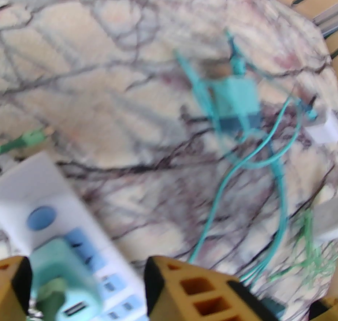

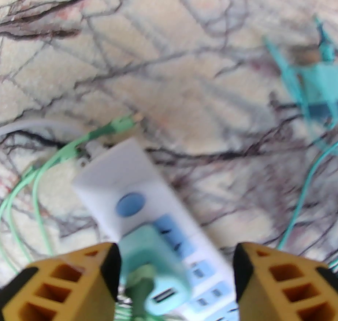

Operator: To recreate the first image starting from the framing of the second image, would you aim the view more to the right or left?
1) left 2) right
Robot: 2
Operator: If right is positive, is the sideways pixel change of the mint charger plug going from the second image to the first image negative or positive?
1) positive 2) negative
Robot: 2
